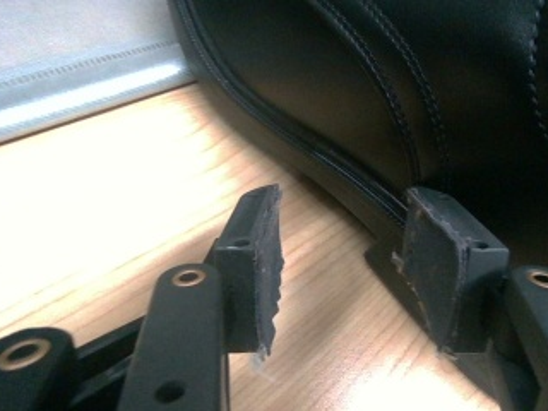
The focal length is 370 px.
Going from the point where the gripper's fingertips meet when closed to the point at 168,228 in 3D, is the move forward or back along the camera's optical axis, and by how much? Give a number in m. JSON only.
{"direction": "forward", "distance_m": 0.024}

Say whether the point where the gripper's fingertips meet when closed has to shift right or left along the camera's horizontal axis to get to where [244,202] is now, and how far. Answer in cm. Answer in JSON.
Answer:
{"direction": "left", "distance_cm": 2.9}

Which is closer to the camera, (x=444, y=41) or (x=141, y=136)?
(x=444, y=41)

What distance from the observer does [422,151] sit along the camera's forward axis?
0.291 ft

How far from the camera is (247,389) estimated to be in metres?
0.111

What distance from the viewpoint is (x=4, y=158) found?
0.139 m

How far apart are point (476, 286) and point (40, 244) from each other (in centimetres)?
12.7

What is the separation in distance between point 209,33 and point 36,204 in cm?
8.5

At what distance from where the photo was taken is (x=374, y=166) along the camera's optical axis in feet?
0.339

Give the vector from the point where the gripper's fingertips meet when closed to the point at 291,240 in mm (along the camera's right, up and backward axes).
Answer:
(-14, -7, -28)

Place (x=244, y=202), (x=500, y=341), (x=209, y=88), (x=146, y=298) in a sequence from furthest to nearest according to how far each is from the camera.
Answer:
(x=209, y=88) → (x=146, y=298) → (x=244, y=202) → (x=500, y=341)

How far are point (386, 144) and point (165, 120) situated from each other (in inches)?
3.98

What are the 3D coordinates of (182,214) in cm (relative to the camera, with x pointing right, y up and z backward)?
(-3.3, -0.3, -13.8)

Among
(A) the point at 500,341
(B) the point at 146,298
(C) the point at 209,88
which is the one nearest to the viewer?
(A) the point at 500,341

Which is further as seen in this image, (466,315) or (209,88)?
(209,88)

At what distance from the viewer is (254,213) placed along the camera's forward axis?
90 millimetres

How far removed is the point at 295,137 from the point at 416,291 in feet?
0.206

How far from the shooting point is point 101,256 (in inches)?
4.95

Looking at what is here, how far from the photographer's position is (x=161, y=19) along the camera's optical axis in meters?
0.190

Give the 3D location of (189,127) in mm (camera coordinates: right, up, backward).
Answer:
(-35, 33, -160)

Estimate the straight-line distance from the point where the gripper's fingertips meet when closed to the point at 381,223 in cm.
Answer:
1.2

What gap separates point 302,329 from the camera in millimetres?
122

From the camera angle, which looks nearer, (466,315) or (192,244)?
(466,315)

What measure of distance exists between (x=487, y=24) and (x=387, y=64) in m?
0.022

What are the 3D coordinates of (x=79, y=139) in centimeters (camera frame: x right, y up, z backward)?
(-7.4, 2.5, -14.9)

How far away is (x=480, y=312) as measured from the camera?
0.235 ft

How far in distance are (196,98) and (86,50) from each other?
0.052 m
